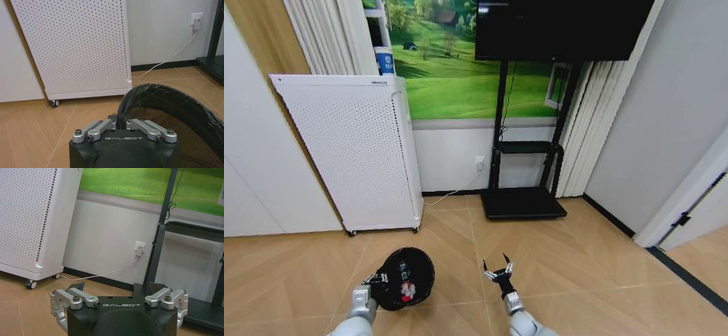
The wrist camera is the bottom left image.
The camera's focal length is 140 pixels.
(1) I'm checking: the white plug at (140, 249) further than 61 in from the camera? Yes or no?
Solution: no
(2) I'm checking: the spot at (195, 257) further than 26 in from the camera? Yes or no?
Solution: yes
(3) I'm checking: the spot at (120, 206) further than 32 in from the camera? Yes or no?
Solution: yes
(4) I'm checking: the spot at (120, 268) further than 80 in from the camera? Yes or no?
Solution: no
